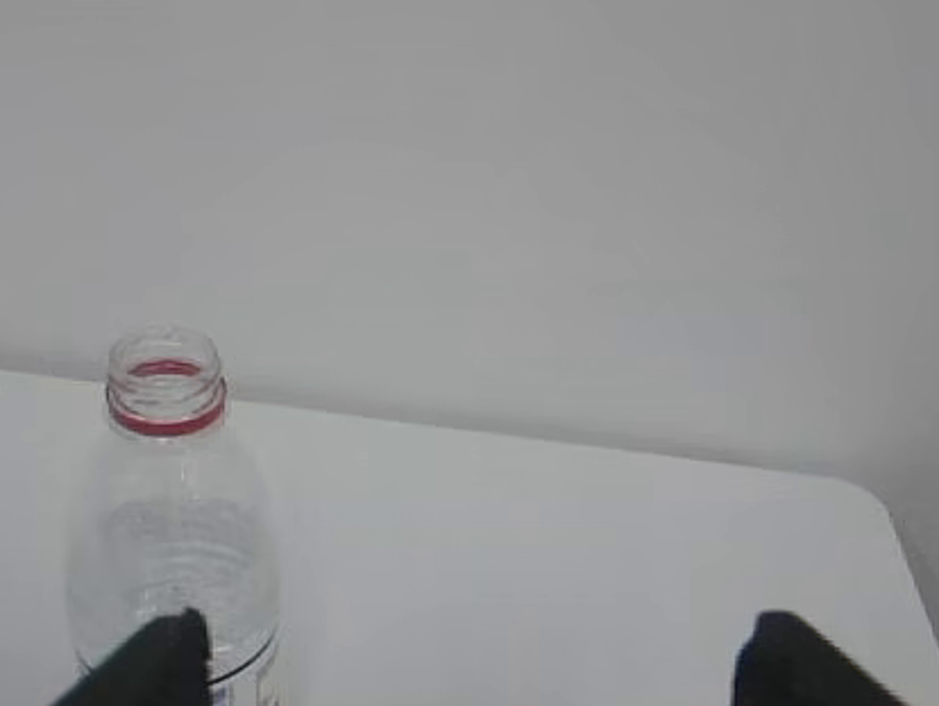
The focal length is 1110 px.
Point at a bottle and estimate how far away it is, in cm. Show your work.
Pixel: (180, 536)
Edge pixels: (66, 609), (279, 603)
Span in the image = sqrt((279 - 66)^2 + (609 - 603)^2) = 213 px
Real span ≈ 6.1 cm
Distance = focal length * real span / span in the image = 1110 * 6.1 / 213 = 31.8 cm
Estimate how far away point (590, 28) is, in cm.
51.2
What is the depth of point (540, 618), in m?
0.536
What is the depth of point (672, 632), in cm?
53.9
